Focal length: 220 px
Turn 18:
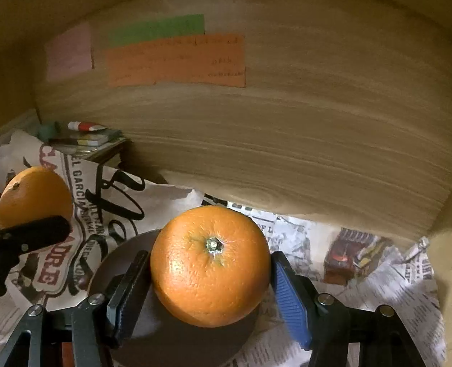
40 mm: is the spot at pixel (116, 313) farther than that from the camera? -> yes
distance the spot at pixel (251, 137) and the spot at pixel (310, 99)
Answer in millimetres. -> 87 mm
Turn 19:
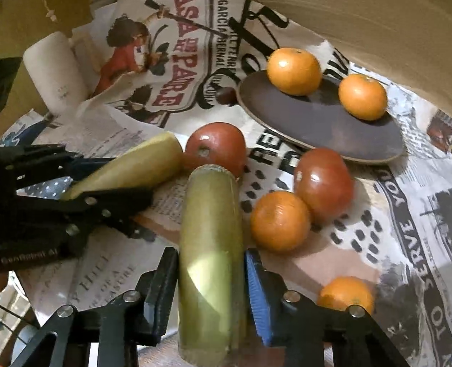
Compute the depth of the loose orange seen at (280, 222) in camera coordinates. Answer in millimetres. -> 117 mm
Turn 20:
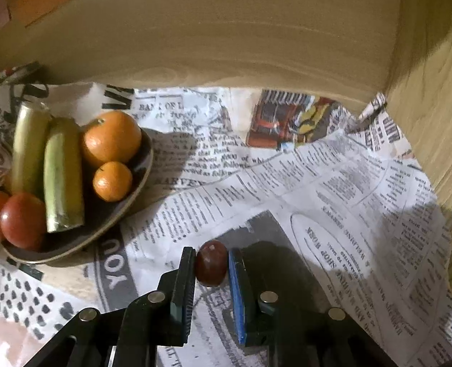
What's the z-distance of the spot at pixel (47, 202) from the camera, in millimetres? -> 129 mm
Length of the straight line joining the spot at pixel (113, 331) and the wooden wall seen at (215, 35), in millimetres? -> 272 mm
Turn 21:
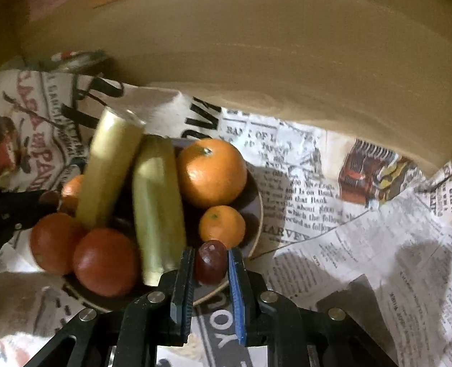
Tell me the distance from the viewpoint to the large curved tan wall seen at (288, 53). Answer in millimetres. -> 202 mm
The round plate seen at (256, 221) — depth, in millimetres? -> 173 mm
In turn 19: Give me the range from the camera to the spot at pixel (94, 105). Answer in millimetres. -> 255 mm
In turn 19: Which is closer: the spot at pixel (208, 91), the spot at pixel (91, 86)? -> the spot at pixel (208, 91)
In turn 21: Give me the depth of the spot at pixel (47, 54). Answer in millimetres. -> 263 mm
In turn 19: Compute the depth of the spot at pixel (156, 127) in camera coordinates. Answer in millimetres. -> 228 mm
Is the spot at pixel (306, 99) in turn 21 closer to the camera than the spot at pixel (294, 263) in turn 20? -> no
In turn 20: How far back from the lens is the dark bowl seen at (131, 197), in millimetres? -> 158 mm
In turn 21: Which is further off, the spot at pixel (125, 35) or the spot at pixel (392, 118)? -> the spot at pixel (125, 35)
